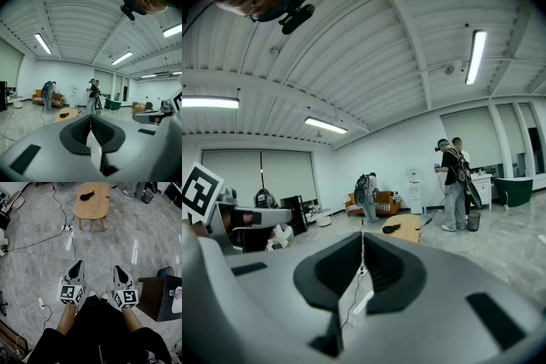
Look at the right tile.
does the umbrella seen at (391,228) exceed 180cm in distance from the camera no
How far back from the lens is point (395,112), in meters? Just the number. 2.560
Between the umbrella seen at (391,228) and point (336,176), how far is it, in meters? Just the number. 3.465
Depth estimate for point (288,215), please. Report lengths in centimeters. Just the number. 16.2
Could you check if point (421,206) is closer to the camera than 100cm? no
